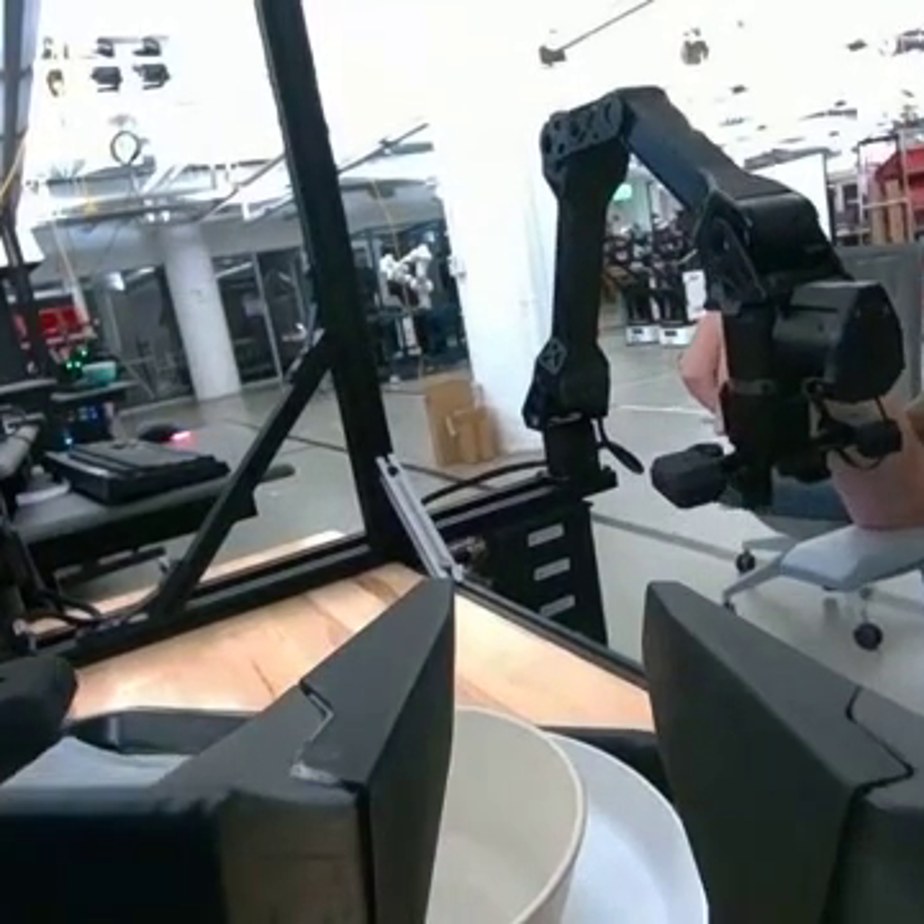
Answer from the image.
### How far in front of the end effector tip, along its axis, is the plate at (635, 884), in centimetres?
The plate at (635, 884) lies ahead of the gripper tips, along the gripper axis, by 16.9 centimetres.

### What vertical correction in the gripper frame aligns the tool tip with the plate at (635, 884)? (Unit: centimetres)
The gripper's vertical error to the plate at (635, 884), expressed in its own frame, is 22.6 centimetres down.

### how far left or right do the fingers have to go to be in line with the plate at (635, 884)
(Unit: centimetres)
The arm's lateral step to align the jaws with the plate at (635, 884) is 5.6 centimetres right.

